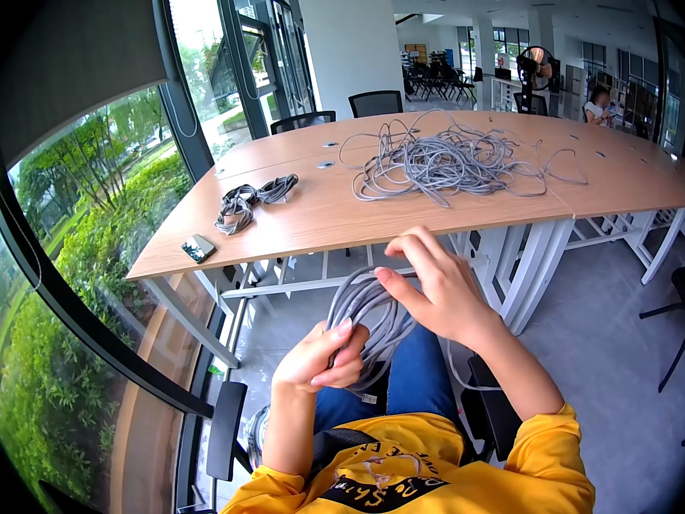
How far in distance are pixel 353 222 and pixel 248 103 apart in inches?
90.35

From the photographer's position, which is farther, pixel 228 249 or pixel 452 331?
pixel 228 249

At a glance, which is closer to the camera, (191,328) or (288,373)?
(288,373)

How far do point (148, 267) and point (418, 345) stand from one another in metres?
0.832

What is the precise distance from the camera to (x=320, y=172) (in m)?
0.920

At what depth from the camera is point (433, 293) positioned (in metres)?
0.216

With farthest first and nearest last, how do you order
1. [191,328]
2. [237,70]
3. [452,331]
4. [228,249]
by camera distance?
1. [237,70]
2. [191,328]
3. [228,249]
4. [452,331]

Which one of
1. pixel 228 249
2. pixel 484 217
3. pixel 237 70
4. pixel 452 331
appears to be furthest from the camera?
pixel 237 70

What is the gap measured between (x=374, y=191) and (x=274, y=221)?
0.946 ft

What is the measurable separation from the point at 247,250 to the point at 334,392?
0.402 meters

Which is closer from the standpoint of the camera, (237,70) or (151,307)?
(151,307)

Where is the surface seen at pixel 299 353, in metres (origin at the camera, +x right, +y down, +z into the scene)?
(-0.040, 0.089, 0.230)

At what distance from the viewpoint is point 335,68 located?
74.31 inches

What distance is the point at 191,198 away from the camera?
3.409 feet

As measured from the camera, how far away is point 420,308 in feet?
0.715

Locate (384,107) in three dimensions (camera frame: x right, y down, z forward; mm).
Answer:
(361, -1349, 2081)

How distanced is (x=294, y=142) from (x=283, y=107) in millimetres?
2456

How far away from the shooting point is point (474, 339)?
0.219 m

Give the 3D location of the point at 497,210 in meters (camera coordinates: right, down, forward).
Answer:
(0.395, -0.119, 0.585)

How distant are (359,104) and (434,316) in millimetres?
2296

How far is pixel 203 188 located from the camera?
1.089 m

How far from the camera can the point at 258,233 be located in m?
0.689

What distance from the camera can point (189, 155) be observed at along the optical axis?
4.125ft
